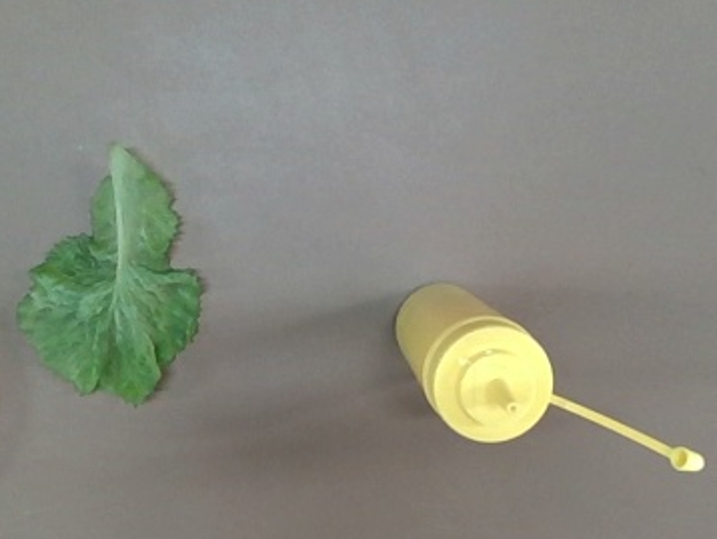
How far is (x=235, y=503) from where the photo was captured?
56.0cm

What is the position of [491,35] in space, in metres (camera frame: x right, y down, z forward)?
(0.088, -0.155, 0.534)

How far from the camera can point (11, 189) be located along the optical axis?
527 mm

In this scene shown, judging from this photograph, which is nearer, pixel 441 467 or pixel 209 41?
pixel 209 41

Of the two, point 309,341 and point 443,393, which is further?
point 309,341

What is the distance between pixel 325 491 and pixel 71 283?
23.5cm

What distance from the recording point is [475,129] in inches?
21.26

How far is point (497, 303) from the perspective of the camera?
1.819 ft

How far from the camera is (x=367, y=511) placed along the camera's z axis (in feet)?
1.856

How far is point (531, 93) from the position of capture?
540 mm

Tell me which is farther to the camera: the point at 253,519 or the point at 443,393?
the point at 253,519

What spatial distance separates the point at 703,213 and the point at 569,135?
111mm

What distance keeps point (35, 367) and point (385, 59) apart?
0.327 m

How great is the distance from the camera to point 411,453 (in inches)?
22.16

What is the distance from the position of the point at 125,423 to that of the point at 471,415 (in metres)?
0.284

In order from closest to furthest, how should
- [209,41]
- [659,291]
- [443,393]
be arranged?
1. [443,393]
2. [209,41]
3. [659,291]

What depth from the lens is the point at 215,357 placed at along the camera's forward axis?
548mm

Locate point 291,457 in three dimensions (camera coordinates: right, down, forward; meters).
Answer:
(-0.049, 0.138, 0.558)

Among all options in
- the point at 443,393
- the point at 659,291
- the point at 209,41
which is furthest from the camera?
the point at 659,291

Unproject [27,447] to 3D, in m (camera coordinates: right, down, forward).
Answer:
(-0.243, 0.130, 0.547)

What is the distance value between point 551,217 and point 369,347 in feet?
0.512

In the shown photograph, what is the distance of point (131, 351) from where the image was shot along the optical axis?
526 mm

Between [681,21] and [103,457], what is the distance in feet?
1.654
